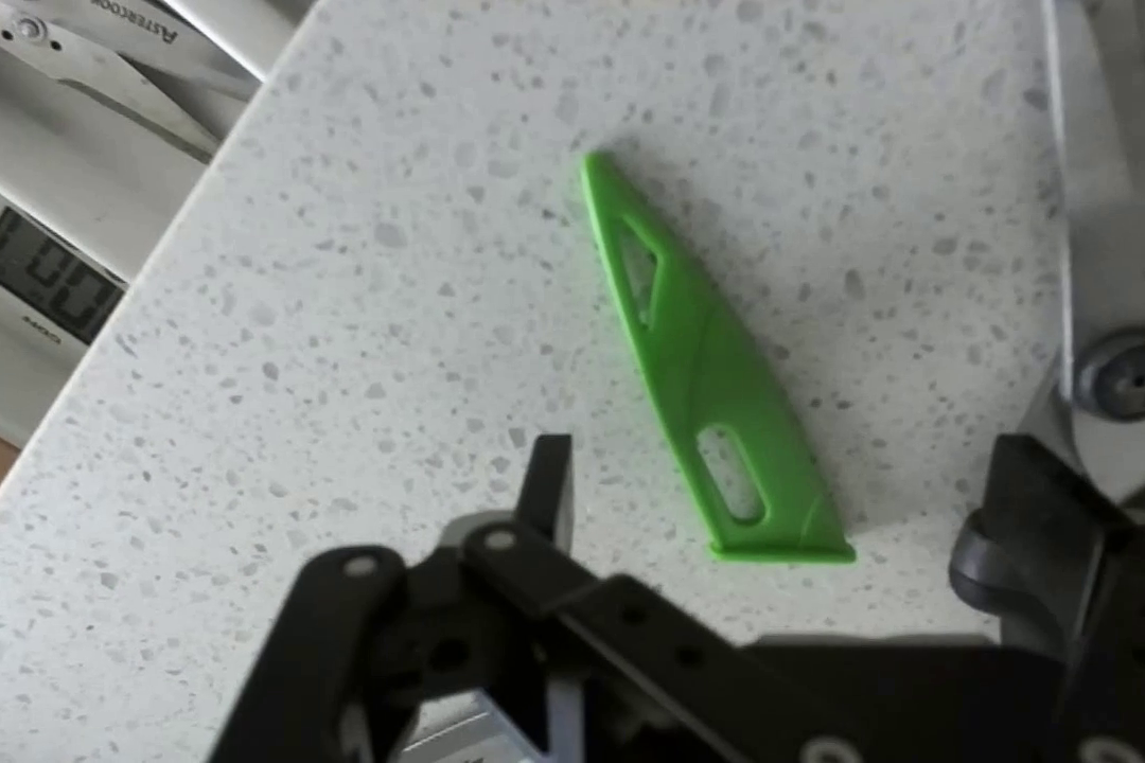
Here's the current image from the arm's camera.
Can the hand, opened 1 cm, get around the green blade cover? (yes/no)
No.

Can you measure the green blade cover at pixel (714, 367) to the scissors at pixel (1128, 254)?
7.6 cm.

